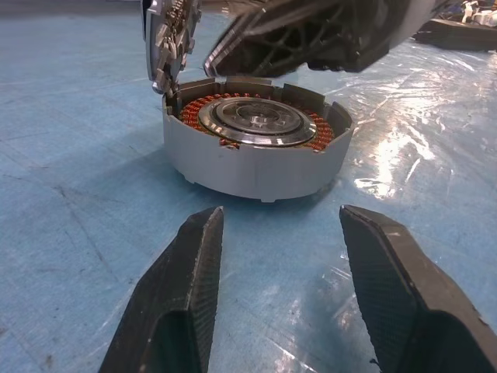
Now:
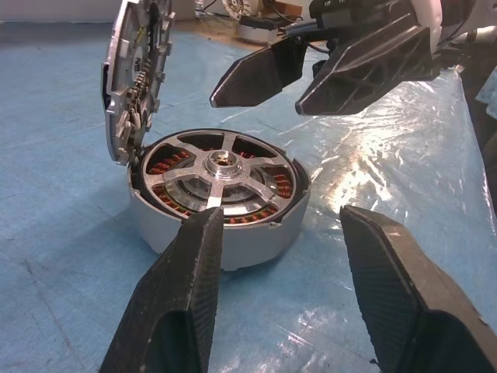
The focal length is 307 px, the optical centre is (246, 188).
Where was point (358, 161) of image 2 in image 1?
[396, 124]
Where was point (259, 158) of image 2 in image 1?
moved
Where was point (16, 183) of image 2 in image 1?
[50, 123]
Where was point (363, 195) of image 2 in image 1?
[404, 153]
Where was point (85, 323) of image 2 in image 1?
[118, 242]
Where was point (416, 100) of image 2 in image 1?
[455, 77]
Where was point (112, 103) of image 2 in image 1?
[156, 2]
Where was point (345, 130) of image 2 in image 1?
[381, 97]
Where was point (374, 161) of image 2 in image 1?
[414, 125]
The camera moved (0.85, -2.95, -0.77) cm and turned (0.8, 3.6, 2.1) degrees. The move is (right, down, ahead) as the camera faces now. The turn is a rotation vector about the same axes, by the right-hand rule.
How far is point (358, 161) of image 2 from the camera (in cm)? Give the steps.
Match in image 1: (396, 124)
Lens distortion: small
With the camera's turn undone = (396, 124) rotated by (-0.8, -3.6, -2.1) degrees = (370, 125)
Parallax in y = 125 - 161 = -36 px
Pixels from centre = 125 - 188 = -63 px
Depth = (focal length * move down - pixels from centre * move ahead) / parallax = (307 * (-2.95) - (-63) * (-0.77)) / (-36) = (-905.65 - 48.51) / (-36) = -954.16 / (-36) = 26.5 cm
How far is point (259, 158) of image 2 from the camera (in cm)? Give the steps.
Match in image 1: it moved, so can't triangulate
Depth ~ 17.3 cm
